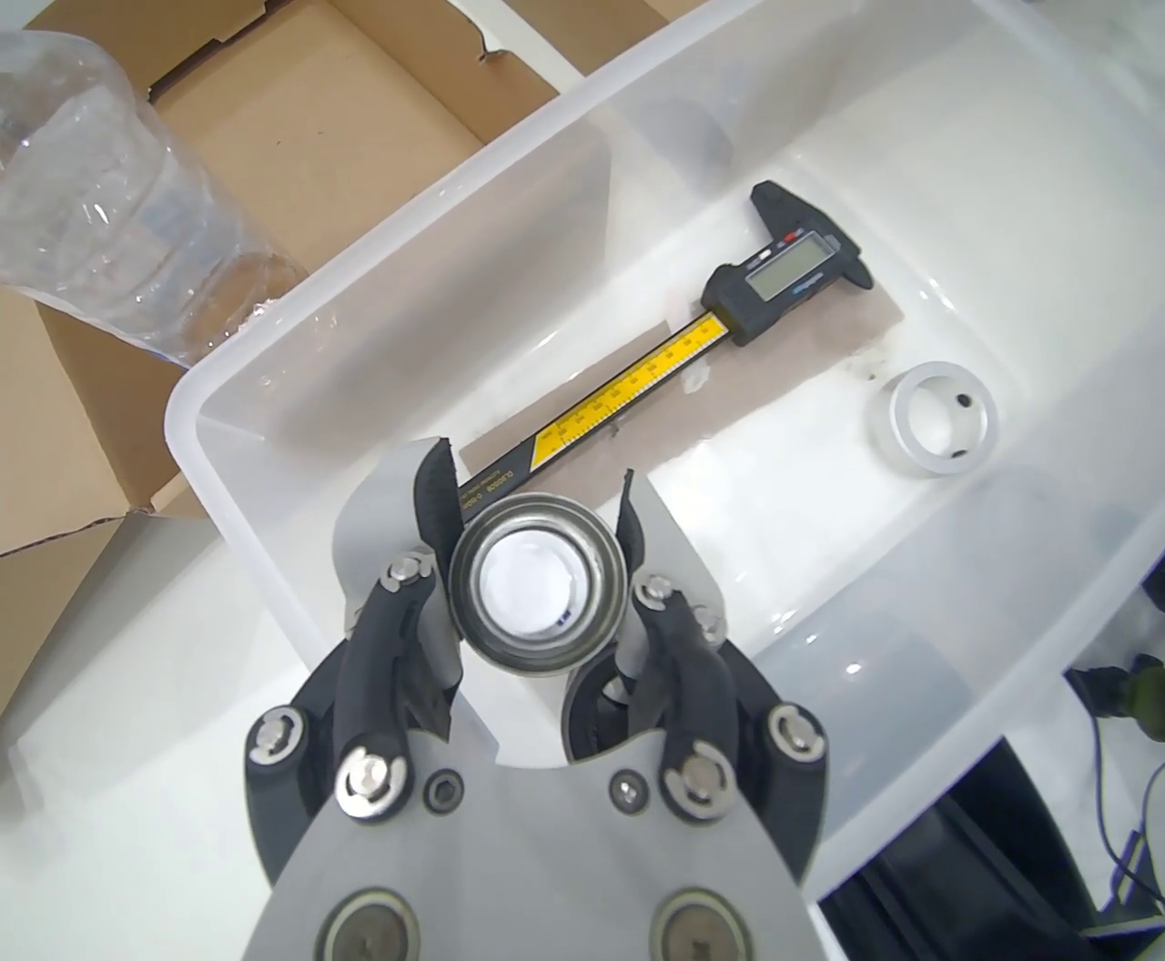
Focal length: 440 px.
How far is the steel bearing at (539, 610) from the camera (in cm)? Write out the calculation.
Physical size ≈ 4.4 cm
Edges: (539, 493), (539, 674)
Size in the image = 674 - 493 = 181 px
Distance = focal length × physical size / size in the image = 440 × 4.4 / 181 = 10.7 cm
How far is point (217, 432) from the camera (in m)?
0.123
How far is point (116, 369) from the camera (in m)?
0.181
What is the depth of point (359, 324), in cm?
13.5
